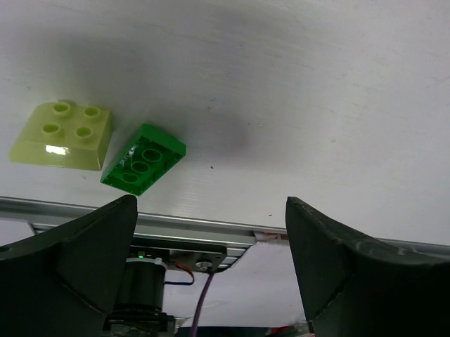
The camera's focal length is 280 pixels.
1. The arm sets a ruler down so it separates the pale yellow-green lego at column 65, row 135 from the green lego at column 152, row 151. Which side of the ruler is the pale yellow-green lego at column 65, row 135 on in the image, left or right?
left
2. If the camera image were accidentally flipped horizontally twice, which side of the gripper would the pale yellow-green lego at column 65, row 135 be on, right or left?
left
